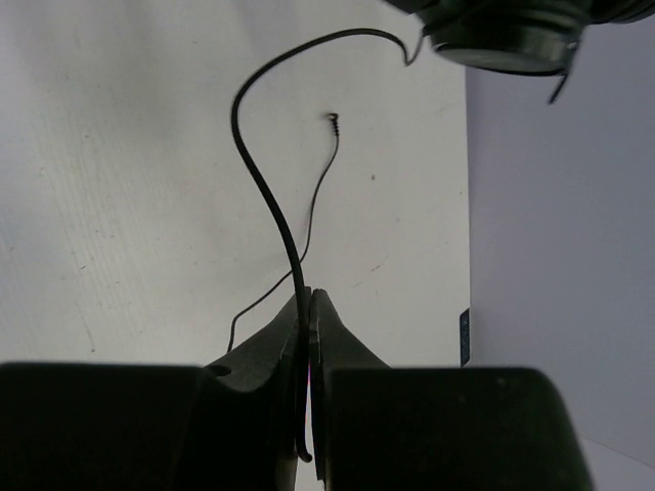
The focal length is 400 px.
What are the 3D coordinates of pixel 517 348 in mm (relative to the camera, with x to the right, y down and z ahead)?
(316, 161, 663)

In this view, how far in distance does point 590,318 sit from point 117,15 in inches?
25.42

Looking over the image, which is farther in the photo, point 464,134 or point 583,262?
point 464,134

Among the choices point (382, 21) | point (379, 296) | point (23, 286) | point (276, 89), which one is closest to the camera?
point (23, 286)

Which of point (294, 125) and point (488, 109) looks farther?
point (488, 109)

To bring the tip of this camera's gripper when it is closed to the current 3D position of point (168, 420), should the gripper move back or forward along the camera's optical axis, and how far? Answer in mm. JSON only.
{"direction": "back", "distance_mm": 119}

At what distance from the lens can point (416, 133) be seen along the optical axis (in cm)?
51.5

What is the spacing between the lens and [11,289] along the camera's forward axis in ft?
0.838

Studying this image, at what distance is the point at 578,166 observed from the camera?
508 mm

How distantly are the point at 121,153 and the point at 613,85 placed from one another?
1.709ft

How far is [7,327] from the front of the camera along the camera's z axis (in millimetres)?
257

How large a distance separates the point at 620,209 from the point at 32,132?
600 mm

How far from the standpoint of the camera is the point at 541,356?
2.086ft

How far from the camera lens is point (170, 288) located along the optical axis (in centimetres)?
32.8

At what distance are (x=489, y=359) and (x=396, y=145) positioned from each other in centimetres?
44.1

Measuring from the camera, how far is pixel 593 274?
0.539 meters

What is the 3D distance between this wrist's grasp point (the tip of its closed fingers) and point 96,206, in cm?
21.1

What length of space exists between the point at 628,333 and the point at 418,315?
10.94 inches

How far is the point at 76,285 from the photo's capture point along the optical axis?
0.920ft

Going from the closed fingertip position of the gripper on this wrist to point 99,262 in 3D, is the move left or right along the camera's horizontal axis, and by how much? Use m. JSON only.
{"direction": "left", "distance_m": 0.159}

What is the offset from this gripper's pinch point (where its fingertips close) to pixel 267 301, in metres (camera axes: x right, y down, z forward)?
(-0.053, 0.033, 0.248)

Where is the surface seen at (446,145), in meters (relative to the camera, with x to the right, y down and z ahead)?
(0.169, -0.150, 0.567)

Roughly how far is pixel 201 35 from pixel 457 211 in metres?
0.441

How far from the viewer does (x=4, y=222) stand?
24.8 cm

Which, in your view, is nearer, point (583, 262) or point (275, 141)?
point (275, 141)

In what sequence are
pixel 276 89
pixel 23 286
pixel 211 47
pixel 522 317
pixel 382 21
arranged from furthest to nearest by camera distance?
1. pixel 522 317
2. pixel 382 21
3. pixel 276 89
4. pixel 211 47
5. pixel 23 286

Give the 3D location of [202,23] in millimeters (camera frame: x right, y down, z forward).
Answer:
(-98, -179, 311)
